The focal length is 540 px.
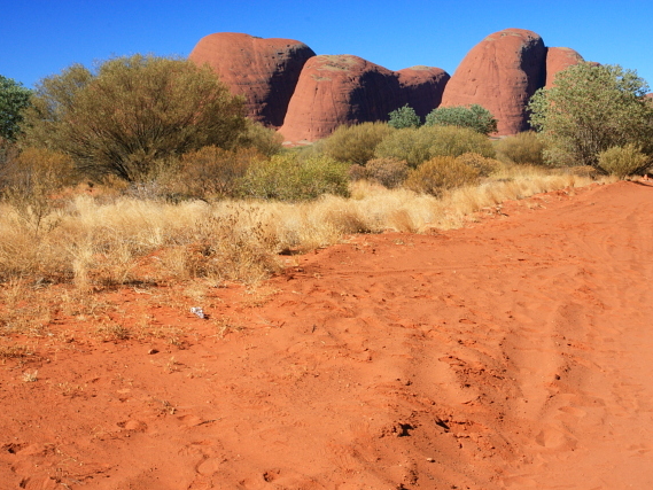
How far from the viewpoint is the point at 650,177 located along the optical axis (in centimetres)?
2269

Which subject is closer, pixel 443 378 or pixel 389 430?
pixel 389 430

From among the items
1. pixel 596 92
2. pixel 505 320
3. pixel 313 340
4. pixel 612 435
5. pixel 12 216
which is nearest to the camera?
pixel 612 435

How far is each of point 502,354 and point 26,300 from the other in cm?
429

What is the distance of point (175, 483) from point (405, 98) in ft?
208

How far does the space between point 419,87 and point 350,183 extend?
50.5 meters

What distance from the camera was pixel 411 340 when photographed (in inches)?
191

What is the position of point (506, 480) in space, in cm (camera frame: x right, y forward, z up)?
(103, 304, -134)

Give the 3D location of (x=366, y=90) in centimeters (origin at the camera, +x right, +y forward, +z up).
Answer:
(434, 5789, 1670)

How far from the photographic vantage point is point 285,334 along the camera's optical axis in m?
4.72

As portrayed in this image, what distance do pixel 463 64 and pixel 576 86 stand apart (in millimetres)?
45675

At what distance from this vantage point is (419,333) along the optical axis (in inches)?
199

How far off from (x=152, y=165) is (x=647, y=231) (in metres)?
12.4

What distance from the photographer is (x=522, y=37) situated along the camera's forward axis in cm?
6262

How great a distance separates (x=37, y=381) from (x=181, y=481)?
143 cm

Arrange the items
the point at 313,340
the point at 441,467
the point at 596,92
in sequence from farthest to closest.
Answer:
the point at 596,92, the point at 313,340, the point at 441,467

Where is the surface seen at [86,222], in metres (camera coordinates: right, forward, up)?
(-3.68, 8.34, 0.35)

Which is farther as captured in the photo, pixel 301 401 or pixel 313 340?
pixel 313 340

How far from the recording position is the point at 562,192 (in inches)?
651

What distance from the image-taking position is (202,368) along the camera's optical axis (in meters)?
3.96

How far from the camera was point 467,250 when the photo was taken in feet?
28.4

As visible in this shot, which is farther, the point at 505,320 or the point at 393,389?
the point at 505,320

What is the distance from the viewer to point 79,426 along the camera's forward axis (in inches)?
120
